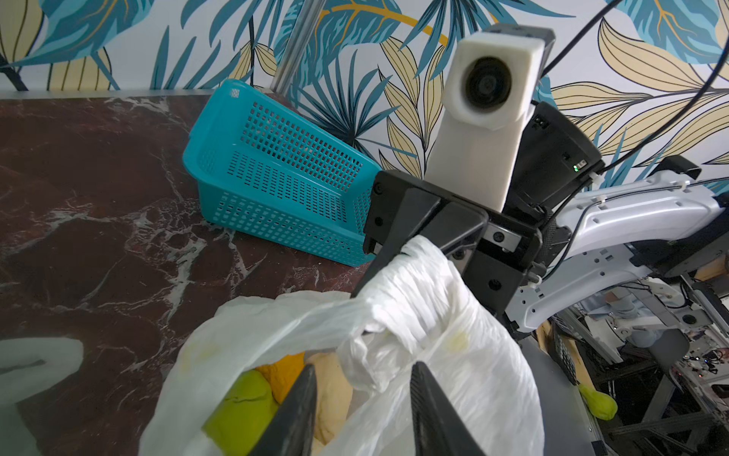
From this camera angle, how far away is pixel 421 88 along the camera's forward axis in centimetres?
66.5

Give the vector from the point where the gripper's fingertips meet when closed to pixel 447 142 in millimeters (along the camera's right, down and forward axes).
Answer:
(48, -96, 52)

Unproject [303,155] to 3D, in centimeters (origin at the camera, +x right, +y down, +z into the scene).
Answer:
(-13.0, -14.4, 55.4)

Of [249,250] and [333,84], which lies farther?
[333,84]

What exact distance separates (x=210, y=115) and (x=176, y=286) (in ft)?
0.722

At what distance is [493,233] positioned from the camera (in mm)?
147

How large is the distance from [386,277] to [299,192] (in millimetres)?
472

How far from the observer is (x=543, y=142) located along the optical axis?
18.0 cm

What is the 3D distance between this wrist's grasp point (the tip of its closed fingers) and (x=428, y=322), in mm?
30

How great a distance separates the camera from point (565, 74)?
1.816 ft

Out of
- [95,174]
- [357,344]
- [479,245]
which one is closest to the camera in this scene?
[357,344]

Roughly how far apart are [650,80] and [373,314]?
0.779 metres

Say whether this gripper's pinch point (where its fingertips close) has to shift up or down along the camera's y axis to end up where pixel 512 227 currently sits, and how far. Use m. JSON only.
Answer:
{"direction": "up", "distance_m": 0.050}

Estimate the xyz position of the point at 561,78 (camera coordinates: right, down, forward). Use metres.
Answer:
(0.434, -0.304, 0.559)

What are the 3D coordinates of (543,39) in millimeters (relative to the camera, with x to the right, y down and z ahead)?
(72, -70, 101)

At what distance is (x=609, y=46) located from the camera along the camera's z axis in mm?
513

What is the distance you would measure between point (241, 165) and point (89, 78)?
0.242 m

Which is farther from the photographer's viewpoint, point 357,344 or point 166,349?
point 166,349

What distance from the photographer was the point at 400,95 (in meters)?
0.688

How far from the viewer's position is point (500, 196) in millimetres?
147

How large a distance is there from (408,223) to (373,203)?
4.8 centimetres

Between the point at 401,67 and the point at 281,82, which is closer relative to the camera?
the point at 401,67

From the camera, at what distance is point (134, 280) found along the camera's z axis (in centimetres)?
28.3

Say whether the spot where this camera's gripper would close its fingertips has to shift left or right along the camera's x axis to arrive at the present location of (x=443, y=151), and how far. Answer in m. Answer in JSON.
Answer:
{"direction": "right", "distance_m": 0.047}

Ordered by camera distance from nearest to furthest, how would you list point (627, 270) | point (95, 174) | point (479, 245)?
point (479, 245) → point (95, 174) → point (627, 270)

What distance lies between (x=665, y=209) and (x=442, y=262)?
1.095 ft

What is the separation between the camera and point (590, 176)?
194 mm
